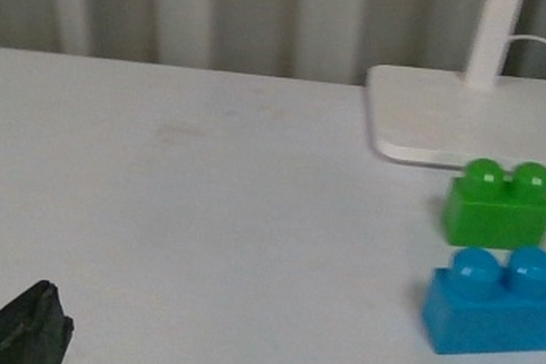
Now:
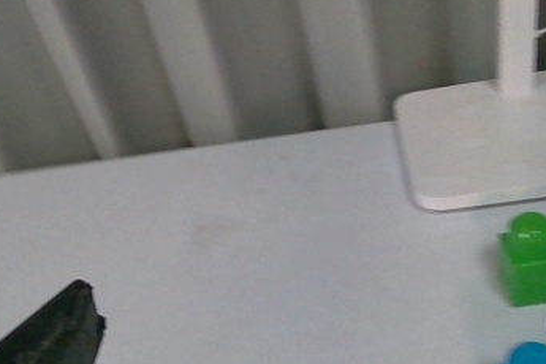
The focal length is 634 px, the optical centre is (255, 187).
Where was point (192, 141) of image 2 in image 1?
[165, 62]
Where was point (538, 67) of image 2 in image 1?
[503, 69]
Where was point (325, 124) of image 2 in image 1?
[297, 76]
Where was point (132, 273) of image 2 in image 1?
[91, 150]
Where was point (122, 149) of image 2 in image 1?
[93, 49]
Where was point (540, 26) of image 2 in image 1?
[514, 32]
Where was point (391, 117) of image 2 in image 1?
[362, 83]
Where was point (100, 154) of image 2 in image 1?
[66, 47]
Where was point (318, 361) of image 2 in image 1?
[266, 253]
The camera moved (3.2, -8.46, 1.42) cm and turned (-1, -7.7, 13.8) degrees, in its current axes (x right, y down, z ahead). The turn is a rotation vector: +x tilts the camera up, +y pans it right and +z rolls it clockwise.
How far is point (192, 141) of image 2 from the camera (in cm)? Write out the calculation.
Same point in image 1: (165, 62)
Lens distortion: small
Corrected for the turn = (165, 62) rotated by (1, 7.7, -13.8) degrees = (222, 67)
Parallax in y = 67 - 141 = -74 px
Pixels from centre = 67 - 187 = -120 px
Depth = (focal length * move down - pixels from centre * move ahead) / parallax = (634 * (-8.46) - (-120) * 1.42) / (-74) = (-5363.64 - (-170.4)) / (-74) = -5193.24 / (-74) = 70.2 cm
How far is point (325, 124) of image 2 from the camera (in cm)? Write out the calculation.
Same point in image 1: (297, 76)
Lens distortion: small
Corrected for the turn = (297, 76) rotated by (1, 7.7, -13.8) degrees = (353, 46)
Parallax in y = 46 - 124 = -78 px
Pixels from centre = 46 - 187 = -141 px
Depth = (focal length * move down - pixels from centre * move ahead) / parallax = (634 * (-8.46) - (-141) * 1.42) / (-78) = (-5363.64 - (-200.22)) / (-78) = -5163.42 / (-78) = 66.2 cm
